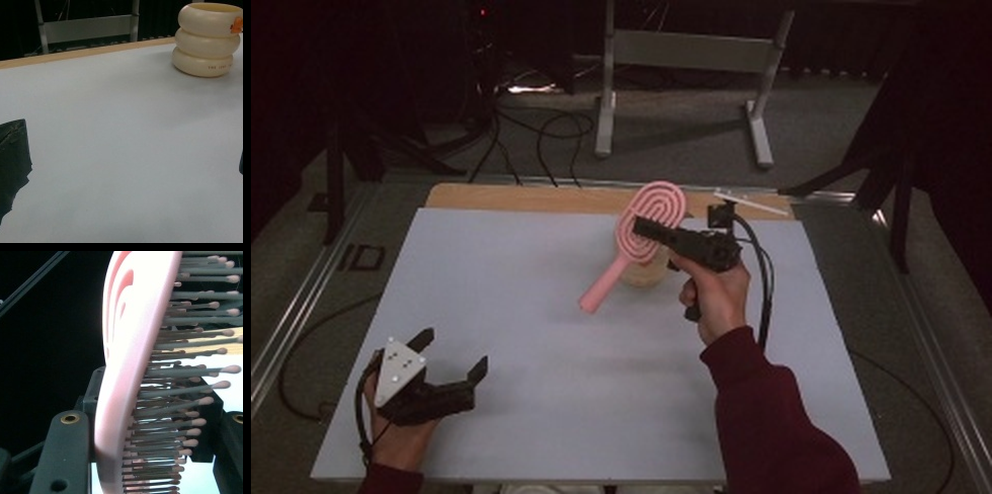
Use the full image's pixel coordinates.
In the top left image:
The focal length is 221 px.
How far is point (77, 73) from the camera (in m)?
0.374
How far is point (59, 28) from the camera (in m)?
1.659
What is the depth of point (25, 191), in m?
0.187
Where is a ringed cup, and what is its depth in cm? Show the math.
Position in the image: (208, 39)
Opposite edges: (175, 34), (239, 45)
Span in the image = sqrt((239 - 175)^2 + (45 - 34)^2) = 65 px
Physical span: about 9.9 cm
Depth = focal length * physical span / span in the image = 221 * 9.9 / 65 = 33.7 cm
